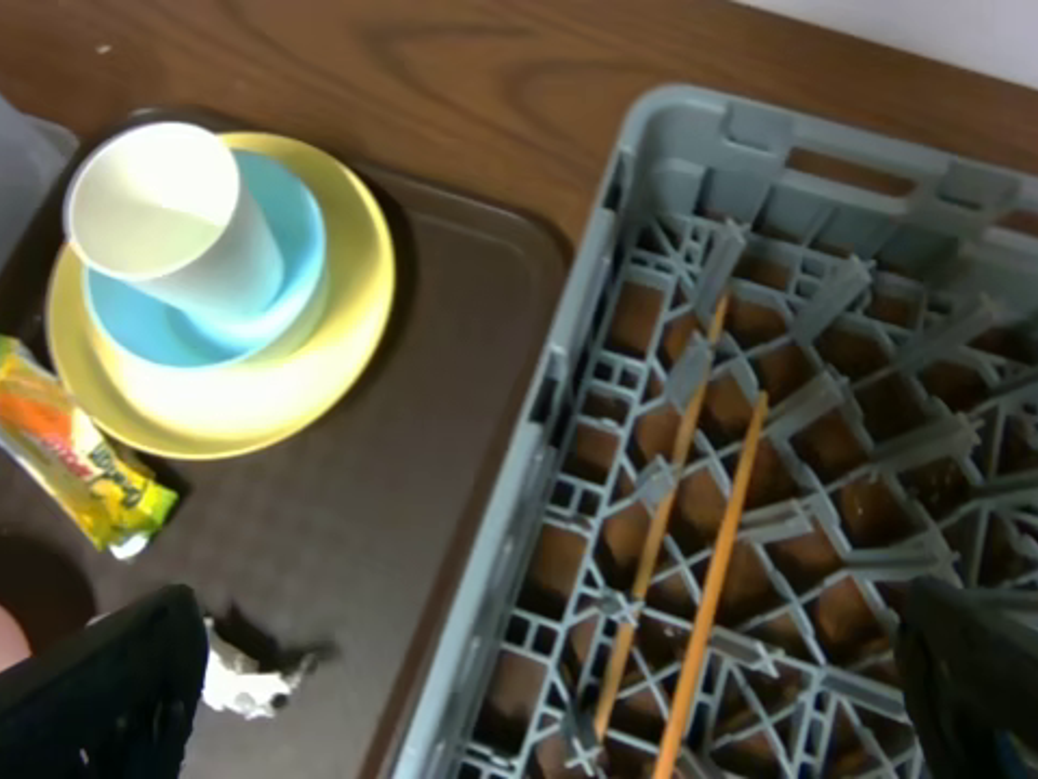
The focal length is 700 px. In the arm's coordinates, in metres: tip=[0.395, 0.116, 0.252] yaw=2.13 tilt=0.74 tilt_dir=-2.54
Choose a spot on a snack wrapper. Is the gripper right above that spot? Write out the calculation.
Snack wrapper: at (11, 399)
Where the gripper would land: (554, 622)
Gap right in the image ≈ -0.289 m
Gap up in the image ≈ 0.108 m
Image right, in the arm's axes = (cos(yaw), sin(yaw)) = (cos(2.13), sin(2.13)) = (-0.531, 0.848)
Image up, in the arm's axes = (-sin(yaw), cos(yaw)) = (-0.848, -0.531)
Move = gap right × image right + gap up × image up = -0.289 × (-0.531, 0.848) + 0.108 × (-0.848, -0.531) = (0.062, -0.302) m
Target = tip + move = (0.395, 0.116) + (0.062, -0.302) = (0.457, -0.186) m
Length of the move = √(0.062² + (-0.302)²) = 0.308 m
Lined up (within 0.02 m)? 0.308 ≥ 0.02, so no
